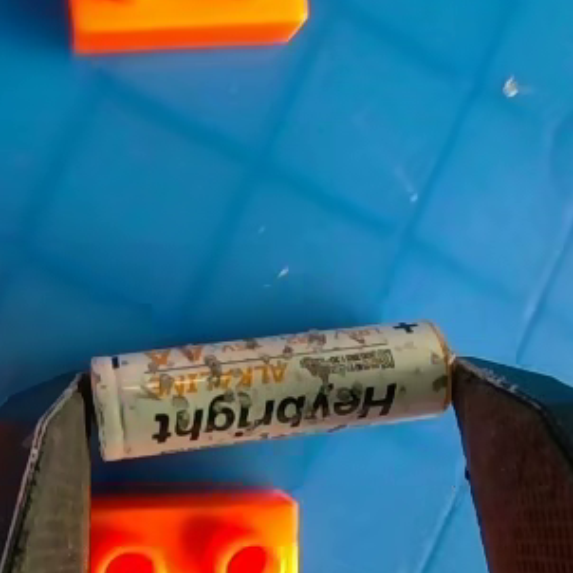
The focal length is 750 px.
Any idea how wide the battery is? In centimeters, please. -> roughly 1.4 cm
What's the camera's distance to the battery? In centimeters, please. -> roughly 10.2 cm
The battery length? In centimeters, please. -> roughly 5.0 cm
